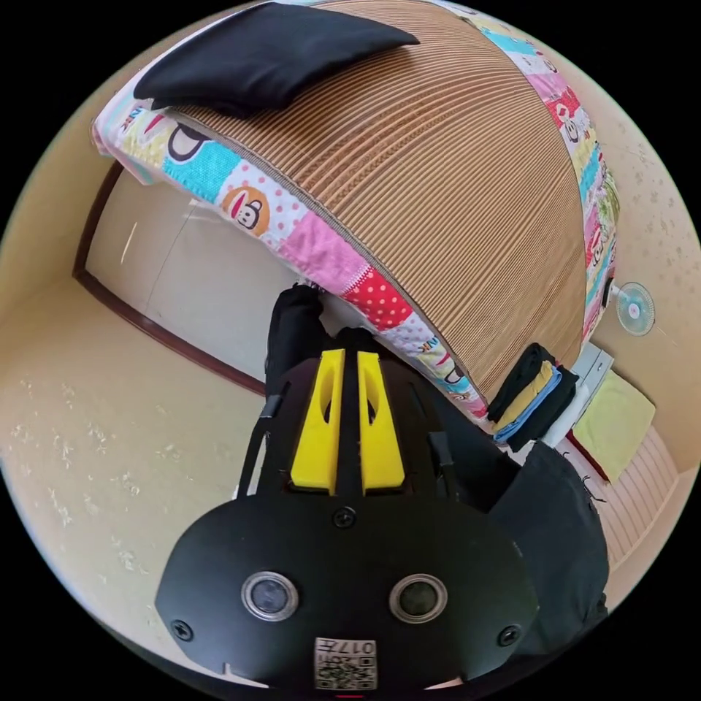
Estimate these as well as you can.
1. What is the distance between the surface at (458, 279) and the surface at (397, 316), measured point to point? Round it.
13 cm
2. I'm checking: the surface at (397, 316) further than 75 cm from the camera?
No
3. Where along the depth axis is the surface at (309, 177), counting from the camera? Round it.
18 cm
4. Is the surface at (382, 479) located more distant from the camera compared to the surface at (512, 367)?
No
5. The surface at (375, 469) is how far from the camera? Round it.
6 cm
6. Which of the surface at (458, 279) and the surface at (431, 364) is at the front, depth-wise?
The surface at (458, 279)
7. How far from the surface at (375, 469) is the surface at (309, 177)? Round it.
28 cm
